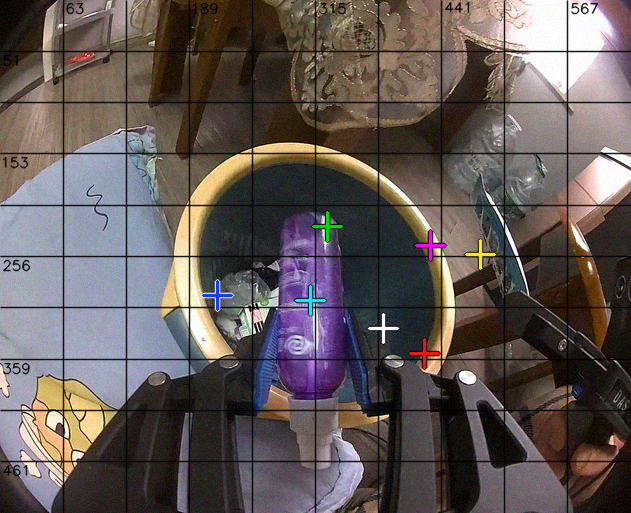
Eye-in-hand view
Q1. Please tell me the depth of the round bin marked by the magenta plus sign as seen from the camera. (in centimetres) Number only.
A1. 25.2

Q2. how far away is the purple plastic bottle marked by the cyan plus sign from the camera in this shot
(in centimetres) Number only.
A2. 10.3

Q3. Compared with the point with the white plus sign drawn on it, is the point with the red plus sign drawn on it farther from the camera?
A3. no

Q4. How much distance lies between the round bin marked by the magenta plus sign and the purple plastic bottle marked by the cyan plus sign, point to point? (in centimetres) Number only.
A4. 20.3

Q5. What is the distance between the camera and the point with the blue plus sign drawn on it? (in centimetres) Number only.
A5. 31.4

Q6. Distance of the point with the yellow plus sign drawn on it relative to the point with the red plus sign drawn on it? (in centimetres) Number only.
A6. 90.3

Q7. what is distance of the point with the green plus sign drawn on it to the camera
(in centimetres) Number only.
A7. 12.6

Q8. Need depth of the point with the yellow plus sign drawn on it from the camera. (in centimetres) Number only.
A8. 85.1

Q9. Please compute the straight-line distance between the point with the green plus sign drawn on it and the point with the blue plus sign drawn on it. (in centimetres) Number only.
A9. 24.4

